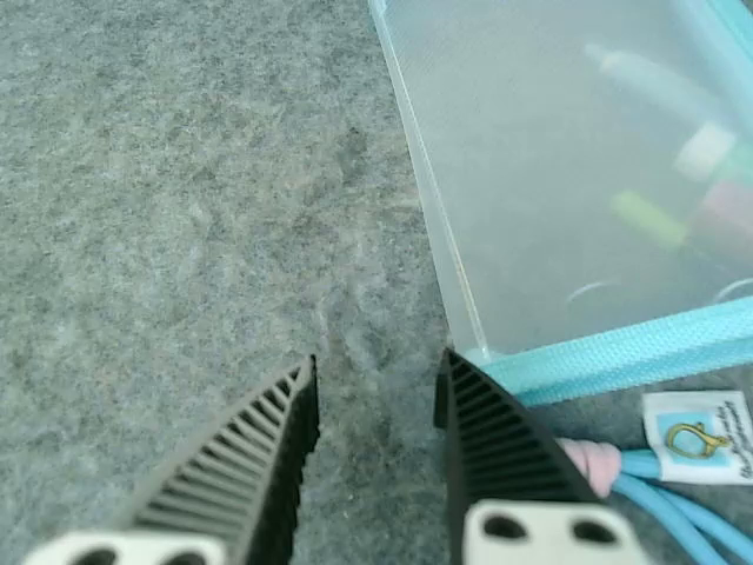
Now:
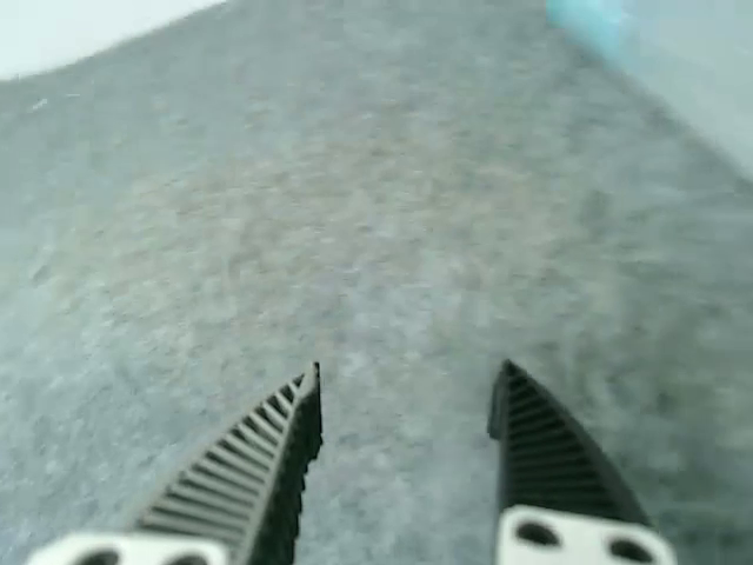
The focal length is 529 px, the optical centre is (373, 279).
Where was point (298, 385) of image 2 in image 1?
on the gripper
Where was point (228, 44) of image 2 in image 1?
out of view
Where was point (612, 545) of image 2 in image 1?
on the gripper
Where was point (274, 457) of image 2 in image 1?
on the gripper
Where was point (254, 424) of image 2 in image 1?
on the gripper
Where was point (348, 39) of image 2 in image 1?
out of view
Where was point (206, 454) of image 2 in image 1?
on the gripper
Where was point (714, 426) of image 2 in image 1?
hidden
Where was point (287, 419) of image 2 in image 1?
on the gripper
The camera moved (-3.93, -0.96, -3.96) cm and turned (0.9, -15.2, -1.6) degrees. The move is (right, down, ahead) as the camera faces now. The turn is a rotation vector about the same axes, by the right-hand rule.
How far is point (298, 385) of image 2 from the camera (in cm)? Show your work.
In image 1: it moves with the camera, so can't triangulate
Estimated depth ~ 11.7 cm
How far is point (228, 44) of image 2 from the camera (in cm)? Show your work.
In image 1: out of view, so can't triangulate
Estimated depth ~ 32.8 cm
